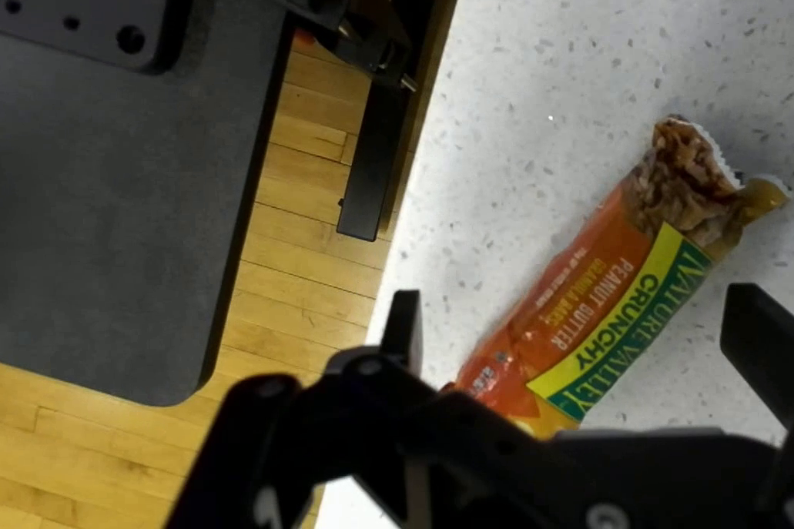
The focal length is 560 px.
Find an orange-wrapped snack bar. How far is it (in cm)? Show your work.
Location: (662, 229)
Edge pixels: (569, 246), (665, 323)
Span in pixels = √((665 − 569)² + (323 − 246)²) = 123 px
Real span ≈ 3.8 cm
Depth = focal length × real span / span in pixels = 560 × 3.8 / 123 = 17.3 cm
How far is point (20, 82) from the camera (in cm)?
25.1
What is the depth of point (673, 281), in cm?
17.0
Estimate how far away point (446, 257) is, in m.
0.199
